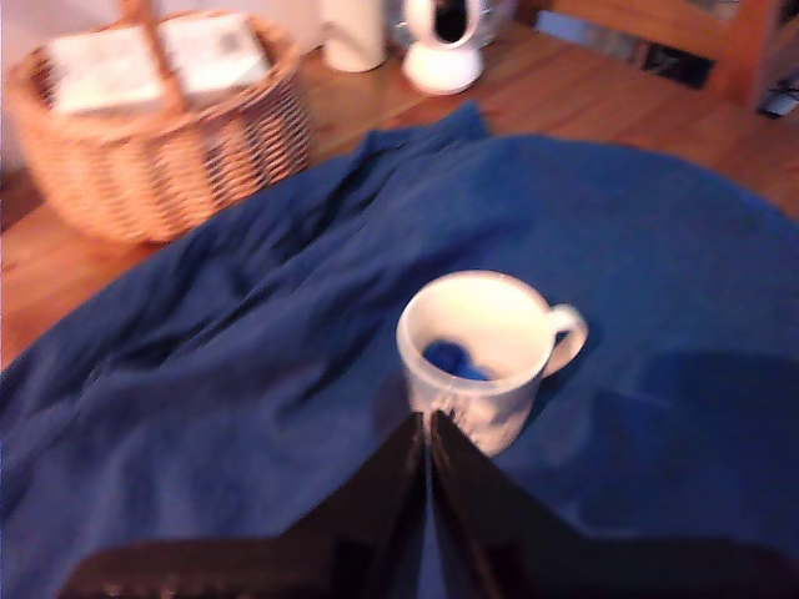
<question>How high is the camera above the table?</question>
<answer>approximately 32.1 centimeters</answer>
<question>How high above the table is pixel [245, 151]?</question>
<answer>approximately 7.9 centimeters</answer>
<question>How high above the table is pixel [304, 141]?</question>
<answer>approximately 5.5 centimeters</answer>
